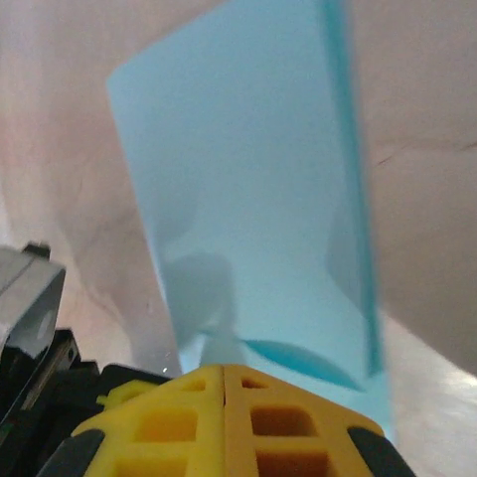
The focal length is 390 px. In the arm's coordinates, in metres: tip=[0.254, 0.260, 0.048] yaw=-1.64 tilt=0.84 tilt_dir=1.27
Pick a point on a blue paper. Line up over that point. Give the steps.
Blue paper: pixel (235, 111)
Where the gripper would land: (316, 331)
Error right in the image ~ -0.030 m
Error up in the image ~ 0.063 m
Image right, in the arm's axes = (cos(yaw), sin(yaw)) = (cos(-1.64), sin(-1.64)) = (-0.069, -0.998)
Image up, in the arm's axes = (-sin(yaw), cos(yaw)) = (0.998, -0.069)
Move = error right * image right + error up * image up = -0.030 * (-0.069, -0.998) + 0.063 * (0.998, -0.069) = (0.065, 0.026) m
Goal = tip + move = (0.254, 0.260) + (0.065, 0.026) = (0.319, 0.286) m
Length of the move = sqrt(0.065**2 + 0.026**2) = 0.070 m
Lined up to begin with (within 0.02 m)? 0.070 >= 0.02, so no
